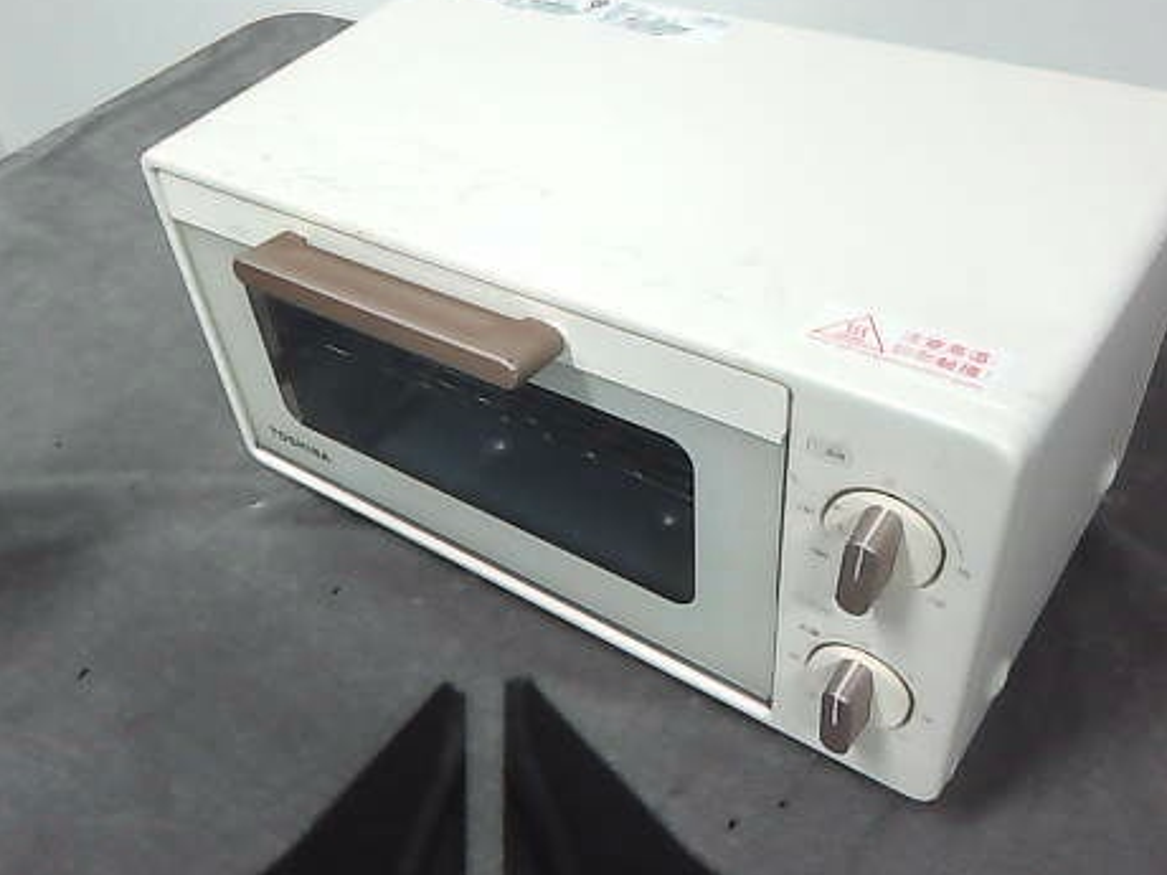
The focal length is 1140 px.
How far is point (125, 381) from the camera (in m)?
0.702
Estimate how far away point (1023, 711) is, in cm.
46.2
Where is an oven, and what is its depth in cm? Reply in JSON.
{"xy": [714, 171], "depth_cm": 40.7}
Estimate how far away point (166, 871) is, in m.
0.460
